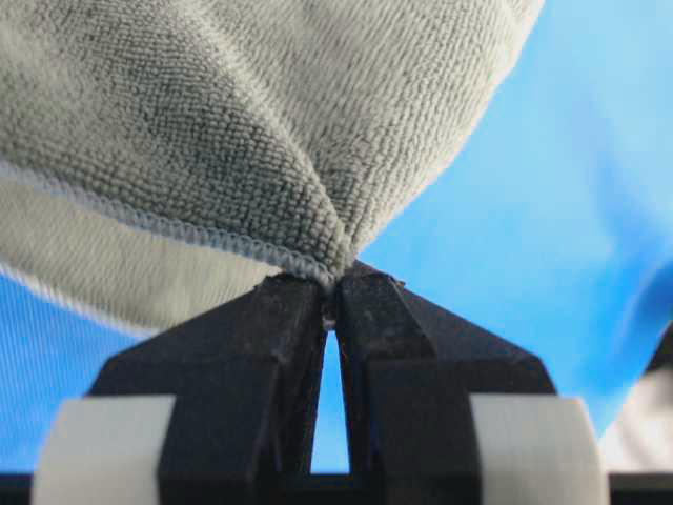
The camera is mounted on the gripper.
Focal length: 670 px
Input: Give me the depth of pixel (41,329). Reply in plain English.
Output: Relative to the camera, pixel (41,329) sits at a depth of 8.9 inches.
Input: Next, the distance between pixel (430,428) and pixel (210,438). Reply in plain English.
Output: Pixel (430,428) and pixel (210,438) sit about 1.1 inches from each other.
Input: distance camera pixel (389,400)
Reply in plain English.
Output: As far as I can tell, pixel (389,400) is 3.5 inches from the camera.
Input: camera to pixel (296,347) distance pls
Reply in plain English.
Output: From where the picture was taken, pixel (296,347) is about 4.1 inches away.
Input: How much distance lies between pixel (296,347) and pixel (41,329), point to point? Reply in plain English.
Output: Going straight from pixel (296,347) to pixel (41,329) covers 6.0 inches.
